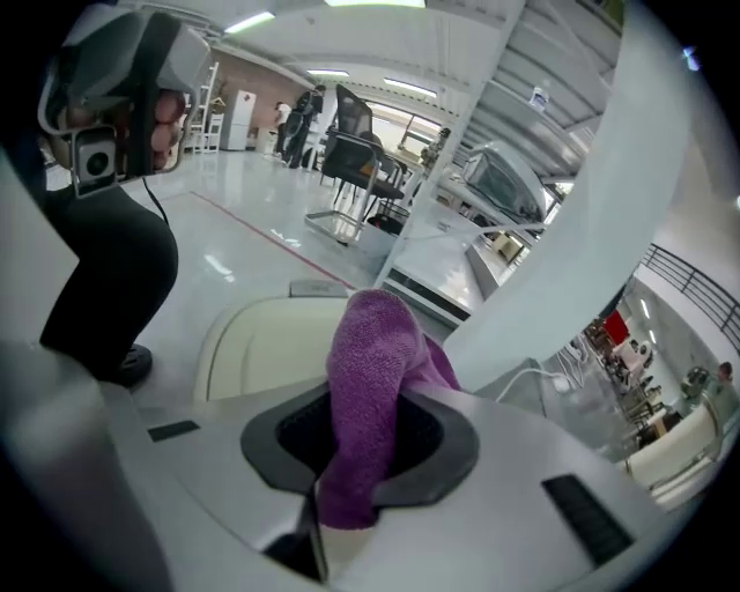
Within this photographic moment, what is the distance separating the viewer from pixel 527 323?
440 millimetres

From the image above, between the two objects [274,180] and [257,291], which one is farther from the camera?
[274,180]

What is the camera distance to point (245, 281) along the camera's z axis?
0.66 m

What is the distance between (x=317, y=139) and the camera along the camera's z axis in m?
2.60

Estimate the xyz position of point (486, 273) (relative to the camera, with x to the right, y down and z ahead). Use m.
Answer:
(0.798, -0.125, 1.048)

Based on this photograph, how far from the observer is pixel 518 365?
1.612 ft

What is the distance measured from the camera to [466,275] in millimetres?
1079

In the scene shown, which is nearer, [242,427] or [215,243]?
[242,427]

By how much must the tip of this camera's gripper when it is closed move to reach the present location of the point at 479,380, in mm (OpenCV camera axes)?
(470, 319, 504)

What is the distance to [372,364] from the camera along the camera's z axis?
81 millimetres

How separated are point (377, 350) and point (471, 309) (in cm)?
86.7

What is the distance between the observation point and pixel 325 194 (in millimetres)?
1966

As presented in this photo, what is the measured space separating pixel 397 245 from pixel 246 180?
1.99 meters

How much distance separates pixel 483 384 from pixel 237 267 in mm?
1197

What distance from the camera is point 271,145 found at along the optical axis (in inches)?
121.21

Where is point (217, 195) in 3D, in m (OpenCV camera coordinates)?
(-1.282, -0.820, 1.103)

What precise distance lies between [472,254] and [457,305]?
819 millimetres

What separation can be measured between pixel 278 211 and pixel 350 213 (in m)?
0.78

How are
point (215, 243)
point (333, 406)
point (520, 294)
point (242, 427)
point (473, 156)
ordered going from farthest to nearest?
point (215, 243), point (473, 156), point (520, 294), point (333, 406), point (242, 427)

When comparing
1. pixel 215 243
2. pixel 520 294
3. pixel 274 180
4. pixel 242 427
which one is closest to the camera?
pixel 242 427

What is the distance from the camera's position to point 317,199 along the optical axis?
5.678 ft

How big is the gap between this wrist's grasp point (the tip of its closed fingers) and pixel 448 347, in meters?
0.76

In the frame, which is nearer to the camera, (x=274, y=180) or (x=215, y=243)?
(x=215, y=243)

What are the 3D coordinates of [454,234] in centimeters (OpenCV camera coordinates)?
(33.9, -22.6, 62.2)

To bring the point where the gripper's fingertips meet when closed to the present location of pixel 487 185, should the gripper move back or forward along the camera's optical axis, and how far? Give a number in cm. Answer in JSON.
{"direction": "forward", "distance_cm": 38.5}

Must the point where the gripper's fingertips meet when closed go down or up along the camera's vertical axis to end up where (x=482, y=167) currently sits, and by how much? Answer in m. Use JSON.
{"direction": "up", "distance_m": 0.497}

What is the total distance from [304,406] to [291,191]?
6.977 ft
